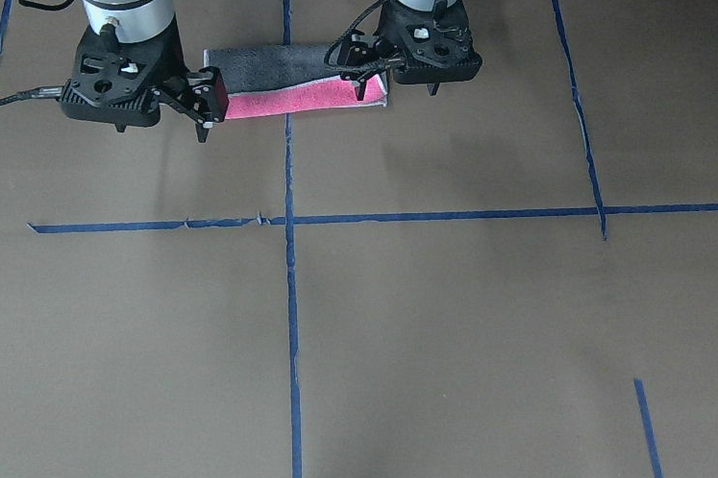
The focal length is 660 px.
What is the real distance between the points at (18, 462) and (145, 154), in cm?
37.3
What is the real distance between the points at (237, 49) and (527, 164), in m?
0.42
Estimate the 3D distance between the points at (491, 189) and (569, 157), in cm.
11.8
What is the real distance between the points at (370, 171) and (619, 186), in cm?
33.0
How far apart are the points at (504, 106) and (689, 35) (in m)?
0.31
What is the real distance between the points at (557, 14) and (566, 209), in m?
0.30
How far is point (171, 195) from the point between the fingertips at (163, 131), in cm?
12.6
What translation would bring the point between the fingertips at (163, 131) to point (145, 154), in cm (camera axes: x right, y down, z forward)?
-5.4, 2.8, 11.7
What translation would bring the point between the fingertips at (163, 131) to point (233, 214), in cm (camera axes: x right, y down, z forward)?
6.5, 10.3, 8.4
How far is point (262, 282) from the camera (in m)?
0.80
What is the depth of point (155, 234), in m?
0.82
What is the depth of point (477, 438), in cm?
74.0
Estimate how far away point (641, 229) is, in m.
0.85
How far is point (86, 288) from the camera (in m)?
0.79
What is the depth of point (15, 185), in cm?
83.7
